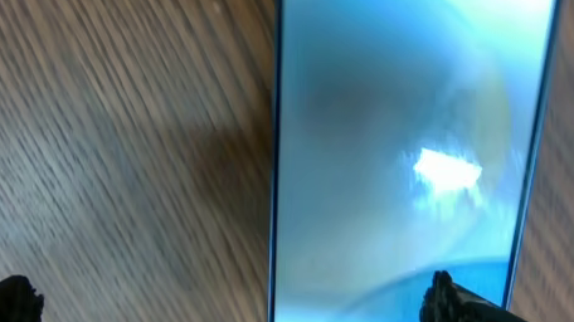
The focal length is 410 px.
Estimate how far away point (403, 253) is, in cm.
12.8
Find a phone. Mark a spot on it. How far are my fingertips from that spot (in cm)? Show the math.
Where the fingertips would meet: pixel (231, 300), depth ≈ 9.5 cm
Phone: pixel (417, 5), depth ≈ 11.2 cm
Forward = object depth − fingertip depth = 11.2 − 9.5 = 1.7 cm
Right of the fingertips ≈ 5.1 cm
Down from the fingertips ≈ -7.5 cm
Total distance = √(forward² + right² + down²) = √(1.7² + 5.1² + (-7.5)²) = 9.2 cm
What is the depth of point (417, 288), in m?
0.130
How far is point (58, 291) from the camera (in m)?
0.155
